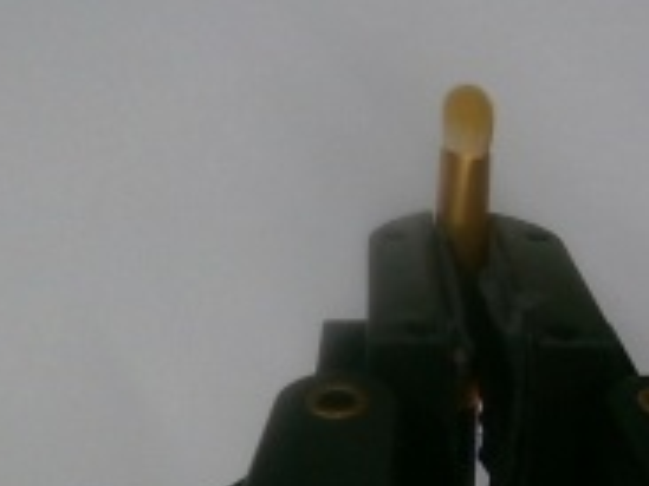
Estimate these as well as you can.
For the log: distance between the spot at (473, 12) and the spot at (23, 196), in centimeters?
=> 18.8 cm
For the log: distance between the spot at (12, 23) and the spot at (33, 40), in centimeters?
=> 1.5 cm
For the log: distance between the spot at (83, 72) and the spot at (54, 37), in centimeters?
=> 2.4 cm
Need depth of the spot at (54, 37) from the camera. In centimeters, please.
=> 32.1 cm
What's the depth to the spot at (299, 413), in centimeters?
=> 7.0 cm
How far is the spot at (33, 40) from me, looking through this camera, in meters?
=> 0.321 m
